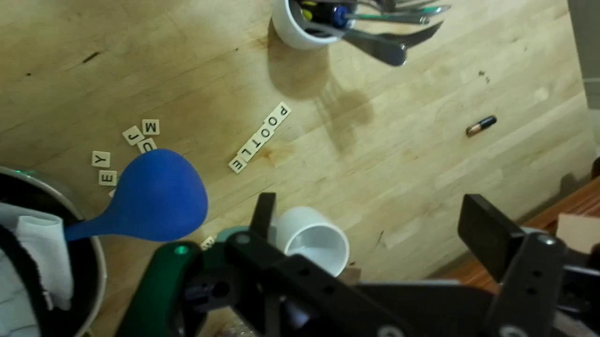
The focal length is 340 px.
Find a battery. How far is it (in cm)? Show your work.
Location: (482, 126)
Endpoints: (466, 133), (496, 117)
Apparent size = sqrt((496 - 466)**2 + (133 - 117)**2) = 34 px
True size ~ 5.7 cm
Depth = focal length * true size / apparent size = 340 * 5.7 / 34 = 57.0 cm
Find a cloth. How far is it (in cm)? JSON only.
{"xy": [14, 300], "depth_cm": 30.6}
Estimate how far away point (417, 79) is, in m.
0.512
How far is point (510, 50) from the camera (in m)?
0.547
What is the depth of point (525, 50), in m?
0.555
